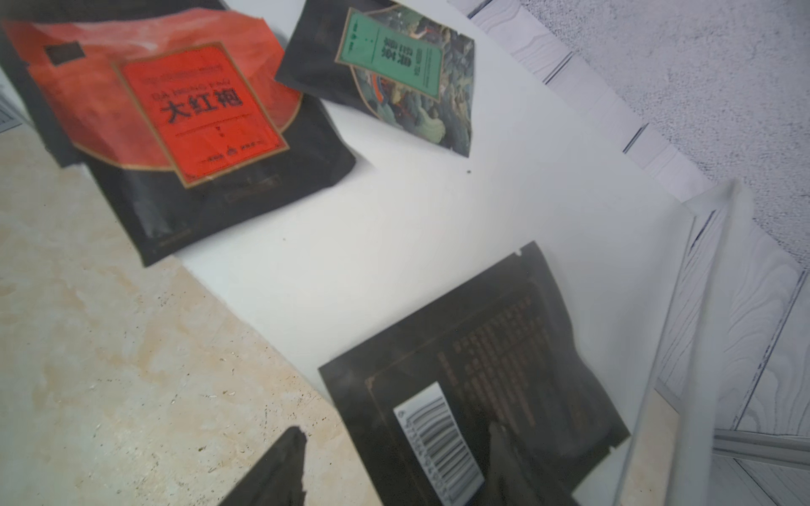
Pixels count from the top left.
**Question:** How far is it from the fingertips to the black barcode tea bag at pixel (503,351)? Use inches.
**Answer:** 2 in

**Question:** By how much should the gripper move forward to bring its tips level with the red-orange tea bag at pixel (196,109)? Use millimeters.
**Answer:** 55 mm

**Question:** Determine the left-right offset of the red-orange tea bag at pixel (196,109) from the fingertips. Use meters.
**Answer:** Left by 0.08 m

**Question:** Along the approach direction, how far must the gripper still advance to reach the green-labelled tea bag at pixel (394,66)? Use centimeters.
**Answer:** 10 cm

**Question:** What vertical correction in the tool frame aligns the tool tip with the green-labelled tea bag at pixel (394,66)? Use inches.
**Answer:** Up by 4 in

